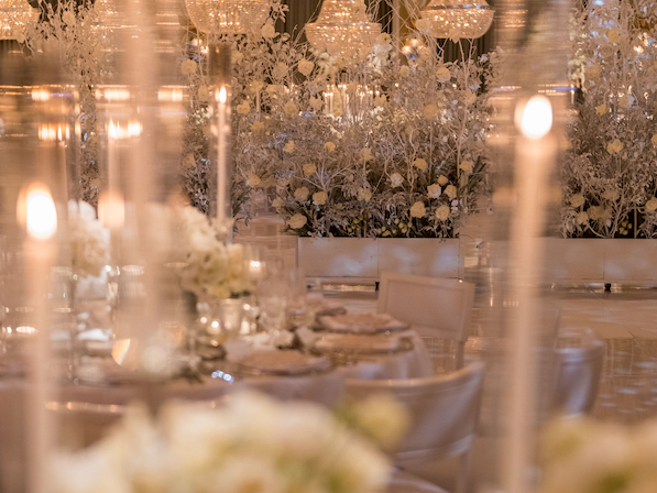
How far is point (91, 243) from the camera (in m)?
2.664
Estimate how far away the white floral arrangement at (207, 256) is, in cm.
262.3
